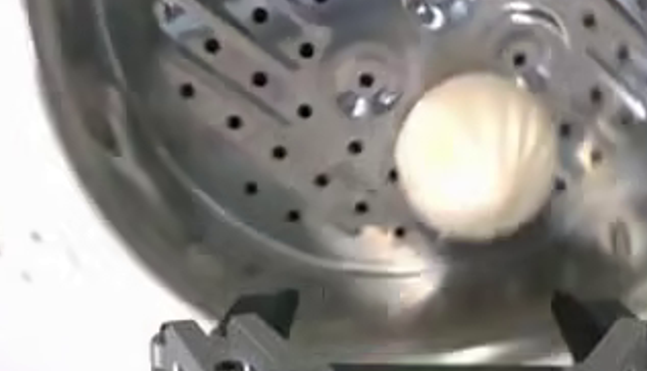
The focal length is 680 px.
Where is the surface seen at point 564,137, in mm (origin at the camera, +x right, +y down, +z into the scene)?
(116, -23, 313)

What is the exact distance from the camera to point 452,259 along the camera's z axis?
0.32 m

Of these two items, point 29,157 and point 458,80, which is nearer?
point 458,80

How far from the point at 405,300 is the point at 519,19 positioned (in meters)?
0.14

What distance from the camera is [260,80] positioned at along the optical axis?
29.9 cm

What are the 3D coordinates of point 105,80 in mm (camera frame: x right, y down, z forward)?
(-81, -40, 260)

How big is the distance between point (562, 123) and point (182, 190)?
6.97 inches

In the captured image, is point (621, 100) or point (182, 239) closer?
point (182, 239)

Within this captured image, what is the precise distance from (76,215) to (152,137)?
0.701 ft

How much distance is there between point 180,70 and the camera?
0.943 ft

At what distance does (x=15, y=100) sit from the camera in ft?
1.45

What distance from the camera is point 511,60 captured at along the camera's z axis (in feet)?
0.98

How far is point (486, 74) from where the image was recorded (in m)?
0.30

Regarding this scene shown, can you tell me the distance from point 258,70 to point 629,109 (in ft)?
0.57

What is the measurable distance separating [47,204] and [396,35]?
0.29 meters

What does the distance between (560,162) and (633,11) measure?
0.252ft

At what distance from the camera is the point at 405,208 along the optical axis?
32.2cm

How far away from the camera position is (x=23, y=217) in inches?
18.81

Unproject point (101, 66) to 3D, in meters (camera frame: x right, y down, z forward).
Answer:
(-0.082, -0.044, 0.258)

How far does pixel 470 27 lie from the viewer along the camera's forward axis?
0.29 metres

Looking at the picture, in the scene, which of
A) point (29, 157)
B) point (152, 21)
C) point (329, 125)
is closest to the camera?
point (152, 21)

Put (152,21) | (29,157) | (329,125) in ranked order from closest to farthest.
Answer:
(152,21), (329,125), (29,157)
